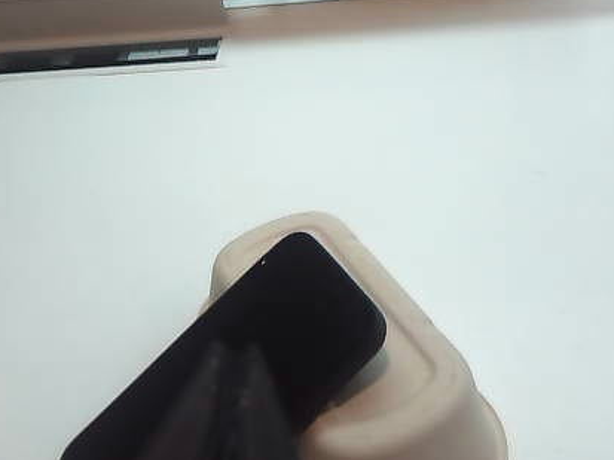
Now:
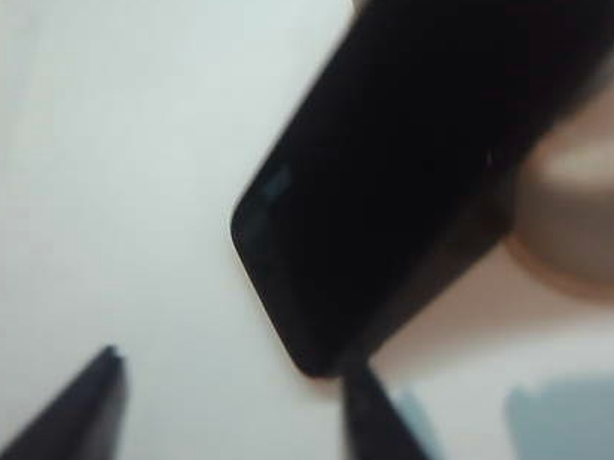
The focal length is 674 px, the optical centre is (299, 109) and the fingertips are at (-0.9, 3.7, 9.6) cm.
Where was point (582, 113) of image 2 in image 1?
[346, 403]
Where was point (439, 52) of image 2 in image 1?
[267, 337]
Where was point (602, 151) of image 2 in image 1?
[356, 429]
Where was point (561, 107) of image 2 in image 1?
[335, 394]
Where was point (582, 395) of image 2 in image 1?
out of view
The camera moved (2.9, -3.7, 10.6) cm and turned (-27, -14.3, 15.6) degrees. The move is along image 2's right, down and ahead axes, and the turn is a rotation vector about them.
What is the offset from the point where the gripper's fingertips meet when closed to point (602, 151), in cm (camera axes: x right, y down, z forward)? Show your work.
Match in image 1: (356, 429)
Lens distortion: small
Corrected for the turn = (356, 429) rotated by (27, 14.3, -15.6) degrees = (561, 52)
Parallax in y = 52 - 151 = -99 px
Pixels from centre = 52 - 109 = -57 px
Depth = (focal length * move down - pixels from centre * move ahead) / parallax = (674 * (-3.7) - (-57) * 10.6) / (-99) = (-2493.8 - (-604.2)) / (-99) = -1889.6 / (-99) = 19.1 cm
Right of the camera = (x - centre x) * depth / focal length = (602 - 299) * 19.1 / 674 = 8.6 cm
Down from the camera = (y - centre y) * depth / focal length = (151 - 109) * 19.1 / 674 = 1.2 cm
Offset = (right, down, depth) - fingertips = (8.6, 1.2, 19.1) - (-0.9, 3.7, 9.6) = (9.5, -2.5, 9.5) cm
Is that point where the fingertips would close? no
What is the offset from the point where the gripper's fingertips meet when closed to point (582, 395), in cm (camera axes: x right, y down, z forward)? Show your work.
Match in image 1: out of view, so can't triangulate
Estimated depth ≈ 20.4 cm
Right of the camera = (x - centre x) * depth / focal length = (582 - 299) * 20.4 / 674 = 8.6 cm
Down from the camera = (y - centre y) * depth / focal length = (395 - 109) * 20.4 / 674 = 8.7 cm
Offset = (right, down, depth) - fingertips = (8.6, 8.7, 20.4) - (-0.9, 3.7, 9.6) = (9.5, 5.0, 10.8) cm
Is that point where the fingertips would close? no
